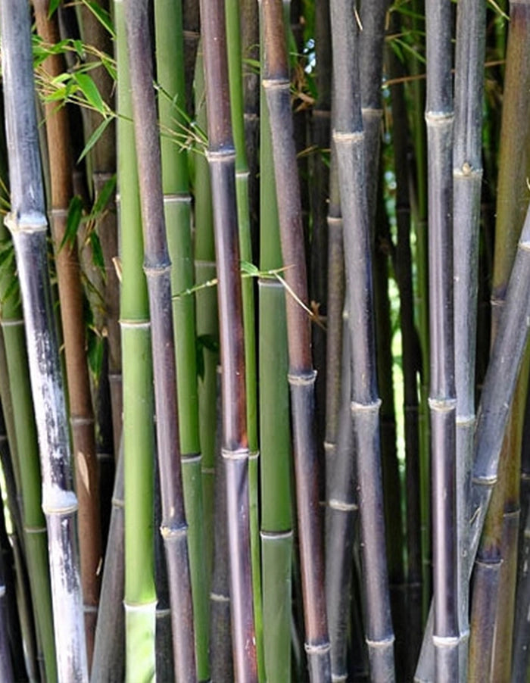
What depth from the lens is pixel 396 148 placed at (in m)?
1.31

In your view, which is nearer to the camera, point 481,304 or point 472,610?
point 472,610

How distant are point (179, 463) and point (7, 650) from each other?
0.88 feet

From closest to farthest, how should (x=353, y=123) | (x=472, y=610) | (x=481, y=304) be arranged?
(x=353, y=123) < (x=472, y=610) < (x=481, y=304)

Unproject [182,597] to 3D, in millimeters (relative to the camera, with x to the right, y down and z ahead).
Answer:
(-64, 199, 866)

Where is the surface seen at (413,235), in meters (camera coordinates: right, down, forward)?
(0.25, -0.18, 1.88)

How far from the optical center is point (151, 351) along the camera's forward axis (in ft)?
2.75

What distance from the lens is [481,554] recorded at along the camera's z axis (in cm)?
100

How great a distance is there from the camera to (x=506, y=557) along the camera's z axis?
1.05m

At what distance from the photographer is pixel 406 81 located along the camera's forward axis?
4.21ft

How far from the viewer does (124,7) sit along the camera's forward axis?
0.76 meters

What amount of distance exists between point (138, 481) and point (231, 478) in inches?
2.8

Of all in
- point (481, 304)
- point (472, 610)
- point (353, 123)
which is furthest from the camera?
point (481, 304)

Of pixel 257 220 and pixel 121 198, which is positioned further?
pixel 257 220

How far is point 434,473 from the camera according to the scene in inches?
34.5

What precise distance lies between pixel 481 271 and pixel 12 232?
2.37ft

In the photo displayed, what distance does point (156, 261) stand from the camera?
79 centimetres

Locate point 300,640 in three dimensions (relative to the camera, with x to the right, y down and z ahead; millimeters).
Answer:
(44, 362, 1344)

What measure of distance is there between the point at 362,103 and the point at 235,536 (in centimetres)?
37

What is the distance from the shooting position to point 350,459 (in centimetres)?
99

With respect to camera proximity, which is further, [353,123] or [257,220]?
[257,220]

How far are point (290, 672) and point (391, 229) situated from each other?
688 millimetres

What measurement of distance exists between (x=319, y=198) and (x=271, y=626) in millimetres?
433
